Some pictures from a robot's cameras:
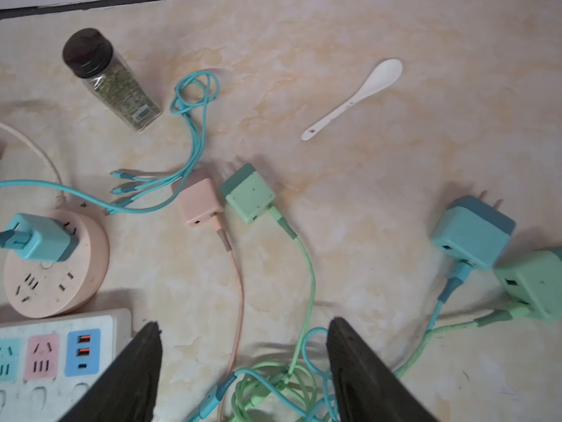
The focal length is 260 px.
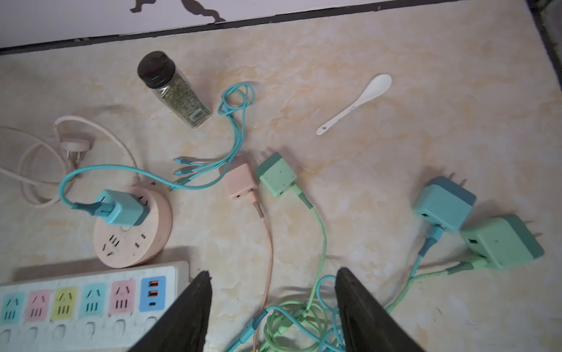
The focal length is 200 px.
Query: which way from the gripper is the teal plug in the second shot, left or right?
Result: left
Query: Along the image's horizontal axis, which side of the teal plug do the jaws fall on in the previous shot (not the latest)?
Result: right
